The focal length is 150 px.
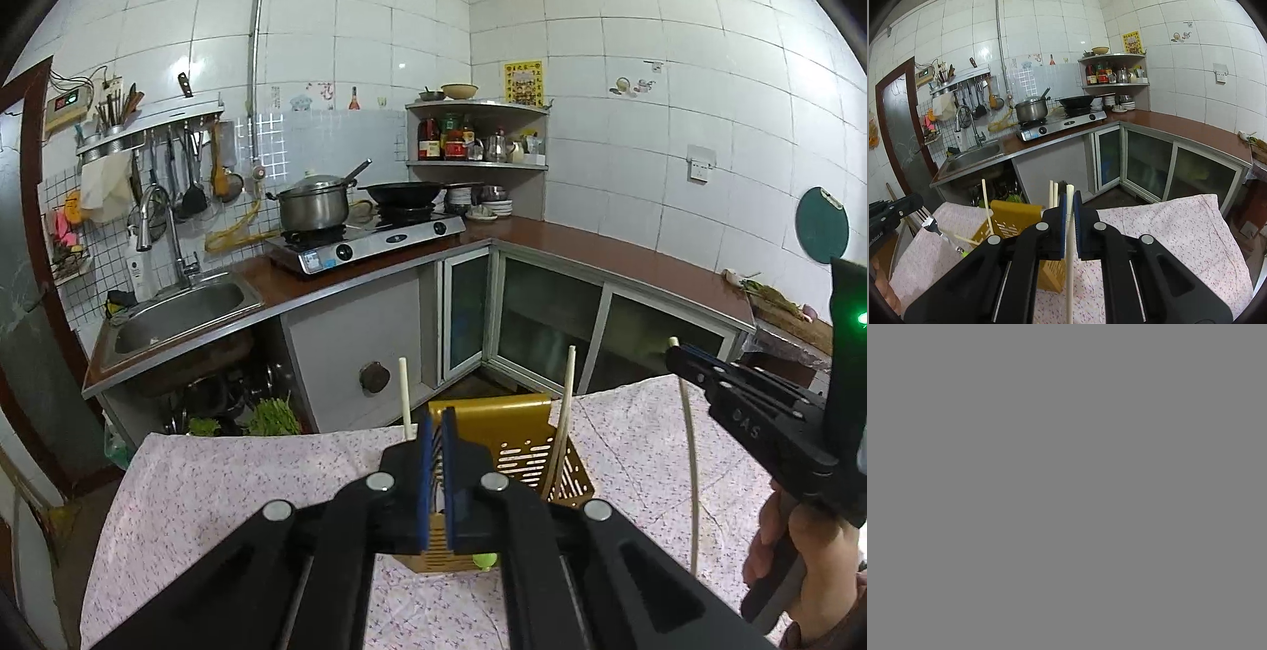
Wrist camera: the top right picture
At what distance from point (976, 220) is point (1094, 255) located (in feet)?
1.65

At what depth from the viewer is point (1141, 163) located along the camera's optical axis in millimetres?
1231

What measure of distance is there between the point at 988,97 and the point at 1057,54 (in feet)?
2.75

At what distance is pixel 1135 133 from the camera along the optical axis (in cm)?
117.0

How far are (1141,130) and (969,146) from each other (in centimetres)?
149.7

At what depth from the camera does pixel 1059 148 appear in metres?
1.14

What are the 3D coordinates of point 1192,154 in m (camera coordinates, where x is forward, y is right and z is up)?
(0.733, 0.785, 0.022)

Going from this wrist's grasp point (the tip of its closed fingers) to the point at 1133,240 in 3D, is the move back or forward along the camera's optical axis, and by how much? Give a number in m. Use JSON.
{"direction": "back", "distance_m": 0.066}

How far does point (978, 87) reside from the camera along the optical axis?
3.517 ft

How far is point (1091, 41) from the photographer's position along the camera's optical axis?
1.45 m

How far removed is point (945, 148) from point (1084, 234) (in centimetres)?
159.8

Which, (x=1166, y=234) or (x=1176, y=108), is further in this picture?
(x=1176, y=108)

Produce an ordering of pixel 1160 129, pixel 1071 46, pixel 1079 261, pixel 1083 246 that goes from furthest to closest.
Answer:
pixel 1071 46
pixel 1160 129
pixel 1079 261
pixel 1083 246

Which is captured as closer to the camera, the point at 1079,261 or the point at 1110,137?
the point at 1079,261

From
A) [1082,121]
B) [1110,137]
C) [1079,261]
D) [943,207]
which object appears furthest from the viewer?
[1110,137]

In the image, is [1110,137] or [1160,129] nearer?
[1160,129]

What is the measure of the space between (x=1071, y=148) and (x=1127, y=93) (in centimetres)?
110.0

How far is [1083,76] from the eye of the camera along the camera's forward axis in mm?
1565

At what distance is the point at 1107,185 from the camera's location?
4.714 feet

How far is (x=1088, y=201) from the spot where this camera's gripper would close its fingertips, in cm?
132.0

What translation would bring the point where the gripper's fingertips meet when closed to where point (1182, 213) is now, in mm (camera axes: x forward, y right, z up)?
(187, 315, -114)

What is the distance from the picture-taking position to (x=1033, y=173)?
1089 mm

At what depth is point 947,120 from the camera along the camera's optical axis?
1.07 metres

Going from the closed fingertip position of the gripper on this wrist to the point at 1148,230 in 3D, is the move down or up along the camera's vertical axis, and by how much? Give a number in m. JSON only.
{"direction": "down", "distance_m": 0.139}

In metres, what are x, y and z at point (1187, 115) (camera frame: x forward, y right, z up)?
(1.096, 1.145, 0.407)

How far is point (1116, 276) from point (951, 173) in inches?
42.10

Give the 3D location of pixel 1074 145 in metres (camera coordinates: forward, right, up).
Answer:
(1.191, 0.048, 0.101)
